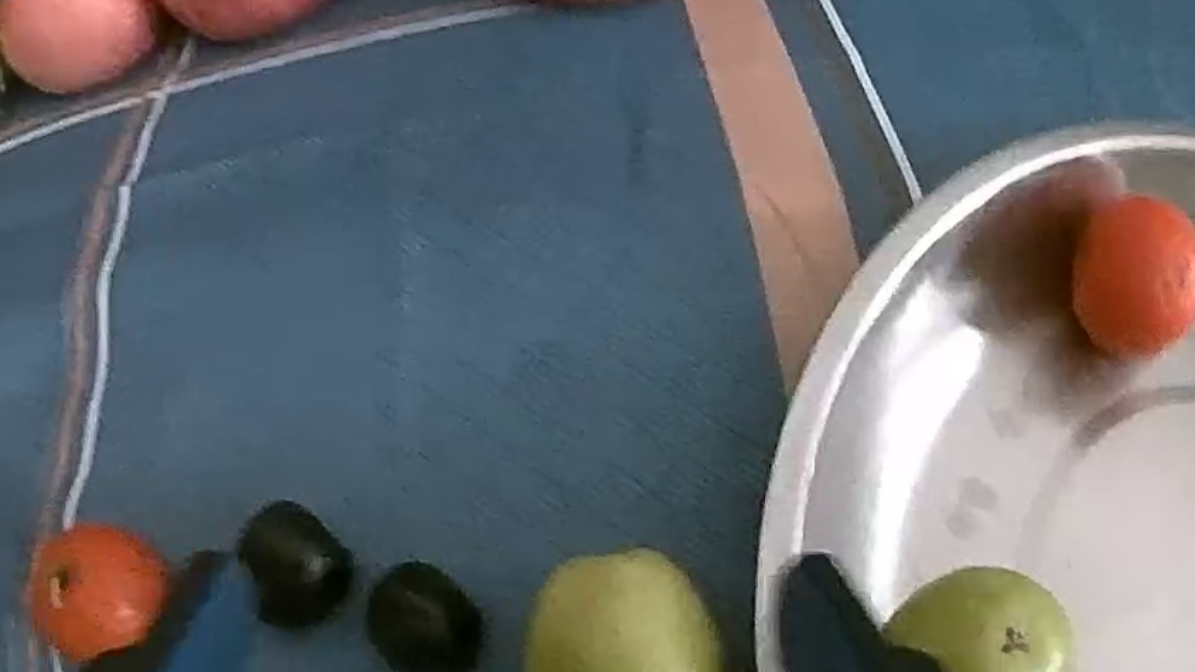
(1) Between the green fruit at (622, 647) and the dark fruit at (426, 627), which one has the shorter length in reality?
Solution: The dark fruit.
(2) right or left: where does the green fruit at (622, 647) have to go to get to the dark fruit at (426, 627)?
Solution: Left.
